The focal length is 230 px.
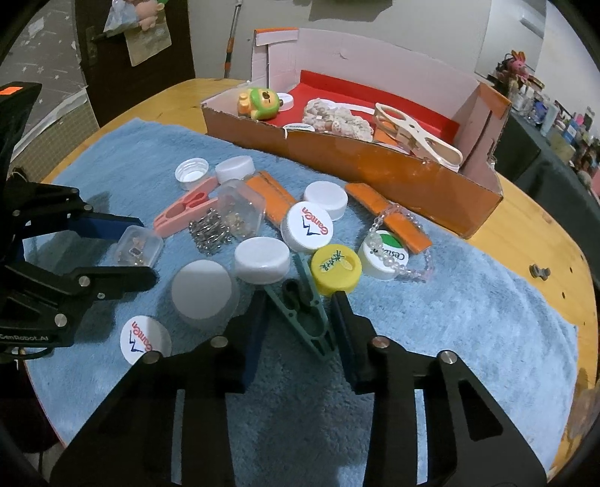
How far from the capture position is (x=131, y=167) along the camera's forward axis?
0.20 metres

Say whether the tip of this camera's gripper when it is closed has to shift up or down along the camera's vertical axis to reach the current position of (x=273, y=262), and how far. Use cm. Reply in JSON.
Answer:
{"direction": "up", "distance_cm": 2.5}

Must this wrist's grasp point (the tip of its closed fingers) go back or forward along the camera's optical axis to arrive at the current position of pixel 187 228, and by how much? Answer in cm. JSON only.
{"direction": "forward", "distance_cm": 2.1}

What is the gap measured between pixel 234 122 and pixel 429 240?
0.592 feet

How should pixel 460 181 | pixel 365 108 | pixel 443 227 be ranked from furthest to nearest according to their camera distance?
1. pixel 365 108
2. pixel 443 227
3. pixel 460 181

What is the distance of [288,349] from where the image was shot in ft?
0.36

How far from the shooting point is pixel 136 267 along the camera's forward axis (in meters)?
0.11

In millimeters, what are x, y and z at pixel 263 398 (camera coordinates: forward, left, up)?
(93, 17, -78)

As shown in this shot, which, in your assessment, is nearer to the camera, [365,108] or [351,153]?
[351,153]

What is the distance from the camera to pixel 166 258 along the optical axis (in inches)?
5.35

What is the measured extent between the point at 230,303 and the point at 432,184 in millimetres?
151

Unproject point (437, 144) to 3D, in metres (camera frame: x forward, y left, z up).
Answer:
(0.194, -0.144, 0.098)

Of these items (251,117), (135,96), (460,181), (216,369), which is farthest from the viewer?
(135,96)

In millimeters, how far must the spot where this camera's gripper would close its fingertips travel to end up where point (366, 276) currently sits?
43

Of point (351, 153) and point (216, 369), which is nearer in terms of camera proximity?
point (216, 369)

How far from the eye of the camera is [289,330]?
0.377ft

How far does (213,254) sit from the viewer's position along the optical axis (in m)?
0.14

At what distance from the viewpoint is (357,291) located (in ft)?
0.43

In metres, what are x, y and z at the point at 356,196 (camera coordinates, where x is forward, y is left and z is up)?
(0.155, -0.040, 0.029)

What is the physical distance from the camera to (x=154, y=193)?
0.17 meters

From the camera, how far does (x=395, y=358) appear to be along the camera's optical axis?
0.07 m

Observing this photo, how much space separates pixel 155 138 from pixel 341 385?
0.998ft

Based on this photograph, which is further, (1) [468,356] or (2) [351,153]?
(2) [351,153]

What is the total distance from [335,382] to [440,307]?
8.2 centimetres

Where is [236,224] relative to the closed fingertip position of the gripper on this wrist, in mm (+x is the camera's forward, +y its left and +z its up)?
(7, 38, 45)

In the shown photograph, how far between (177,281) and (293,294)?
0.07 meters

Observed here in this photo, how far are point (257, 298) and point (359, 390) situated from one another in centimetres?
6.3
